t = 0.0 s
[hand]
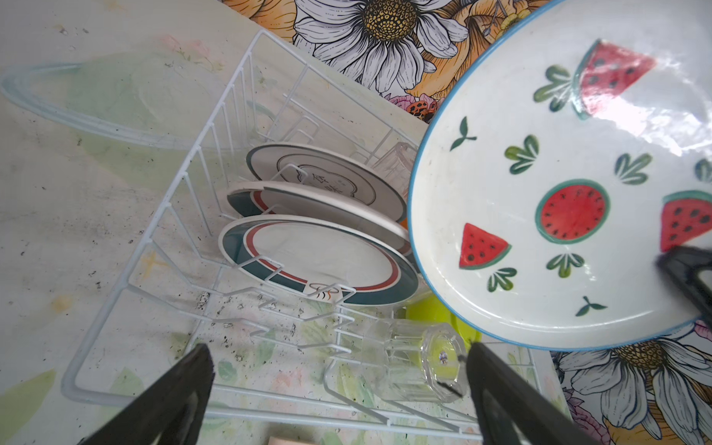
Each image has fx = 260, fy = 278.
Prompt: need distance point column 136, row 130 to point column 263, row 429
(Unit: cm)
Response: 32.2 centimeters

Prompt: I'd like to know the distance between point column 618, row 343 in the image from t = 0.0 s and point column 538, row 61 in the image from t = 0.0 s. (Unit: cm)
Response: 18.4 centimeters

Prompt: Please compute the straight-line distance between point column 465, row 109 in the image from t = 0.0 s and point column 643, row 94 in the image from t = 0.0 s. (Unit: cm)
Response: 8.9 centimeters

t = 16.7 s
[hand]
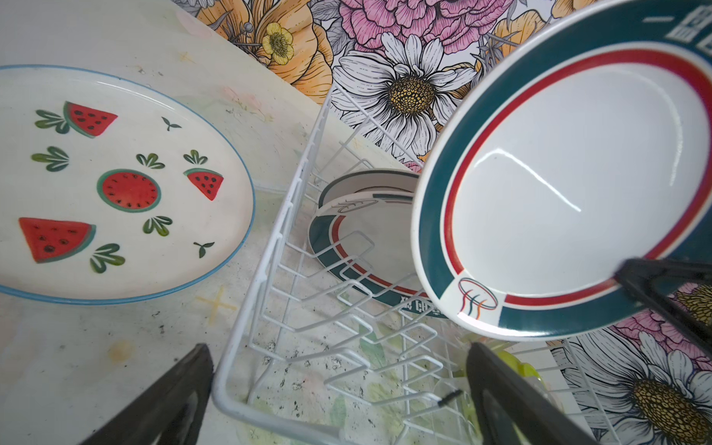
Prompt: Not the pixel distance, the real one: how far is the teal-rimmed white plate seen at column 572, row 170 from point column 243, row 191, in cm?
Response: 26.7 centimeters

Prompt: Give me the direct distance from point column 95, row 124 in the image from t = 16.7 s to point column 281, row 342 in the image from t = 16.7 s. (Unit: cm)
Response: 23.7 centimeters

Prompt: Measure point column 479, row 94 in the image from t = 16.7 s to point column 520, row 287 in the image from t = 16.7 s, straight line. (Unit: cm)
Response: 13.1 centimeters

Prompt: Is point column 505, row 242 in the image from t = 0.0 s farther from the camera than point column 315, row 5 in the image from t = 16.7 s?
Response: no

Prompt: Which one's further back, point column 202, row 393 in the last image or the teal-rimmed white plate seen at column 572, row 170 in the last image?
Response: the teal-rimmed white plate seen at column 572, row 170 in the last image

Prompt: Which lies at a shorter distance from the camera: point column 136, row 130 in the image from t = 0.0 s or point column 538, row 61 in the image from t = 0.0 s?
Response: point column 538, row 61 in the image from t = 0.0 s

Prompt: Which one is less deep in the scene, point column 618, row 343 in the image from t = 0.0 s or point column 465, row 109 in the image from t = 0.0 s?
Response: point column 465, row 109 in the image from t = 0.0 s

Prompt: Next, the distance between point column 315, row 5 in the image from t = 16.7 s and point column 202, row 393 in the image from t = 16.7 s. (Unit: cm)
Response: 53.2 centimeters

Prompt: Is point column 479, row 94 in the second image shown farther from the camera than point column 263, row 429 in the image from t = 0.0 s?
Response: no

